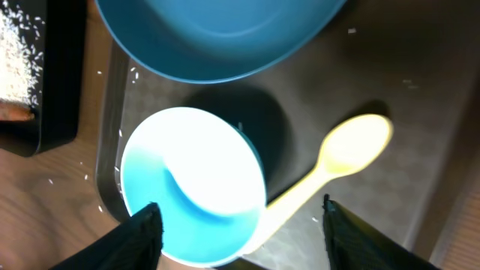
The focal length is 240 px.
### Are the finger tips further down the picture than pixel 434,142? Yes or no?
yes

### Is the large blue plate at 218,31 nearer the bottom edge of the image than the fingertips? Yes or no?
no

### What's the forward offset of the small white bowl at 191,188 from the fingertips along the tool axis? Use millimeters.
approx. 109 mm

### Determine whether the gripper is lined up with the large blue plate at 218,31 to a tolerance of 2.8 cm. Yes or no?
no

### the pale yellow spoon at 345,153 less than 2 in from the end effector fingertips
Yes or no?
no

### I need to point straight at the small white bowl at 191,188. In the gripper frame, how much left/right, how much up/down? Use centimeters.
4.3 cm left; 6.6 cm down

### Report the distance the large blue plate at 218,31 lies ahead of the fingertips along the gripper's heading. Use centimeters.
approx. 14.9 cm

